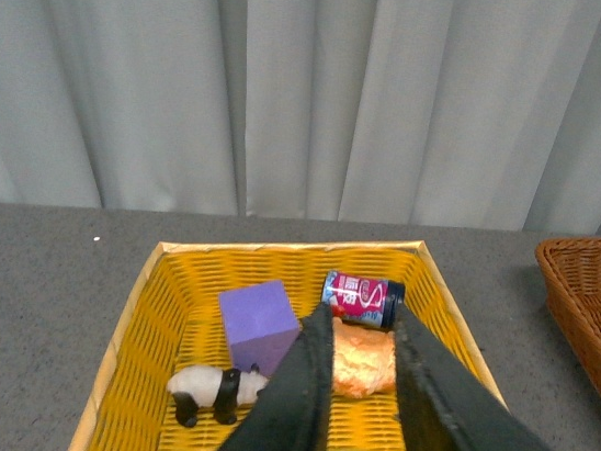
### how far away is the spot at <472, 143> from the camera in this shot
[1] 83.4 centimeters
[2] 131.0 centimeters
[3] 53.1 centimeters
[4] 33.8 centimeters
[3] 53.1 centimeters

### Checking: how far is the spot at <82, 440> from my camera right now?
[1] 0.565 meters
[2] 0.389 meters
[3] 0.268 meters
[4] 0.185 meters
[3] 0.268 meters

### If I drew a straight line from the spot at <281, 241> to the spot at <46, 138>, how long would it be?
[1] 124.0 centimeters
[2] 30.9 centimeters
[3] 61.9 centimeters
[2] 30.9 centimeters

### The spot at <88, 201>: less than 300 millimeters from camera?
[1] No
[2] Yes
[1] No

